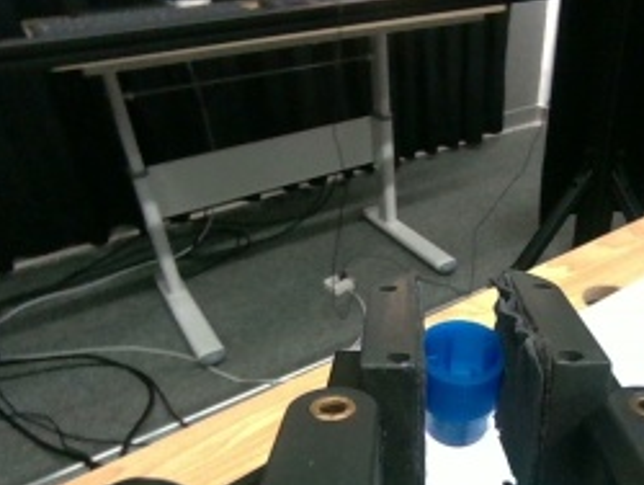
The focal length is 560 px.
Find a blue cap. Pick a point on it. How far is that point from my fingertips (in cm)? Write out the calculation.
Where the fingertips would meet: at (454, 339), depth ≈ 11.4 cm
Blue cap: at (462, 380), depth ≈ 9.2 cm
Forward = object depth - fingertip depth = 9.2 - 11.4 = -2.2 cm
Right of the fingertips ≈ 0.0 cm
Down from the fingertips ≈ 0.5 cm
Straight-line distance = sqrt(forward^2 + right^2 + down^2) = sqrt((-2.2)^2 + 0.0^2 + 0.5^2) = 2.3 cm
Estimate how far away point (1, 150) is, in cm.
167.8
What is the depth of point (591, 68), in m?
1.391
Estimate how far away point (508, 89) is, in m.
2.684
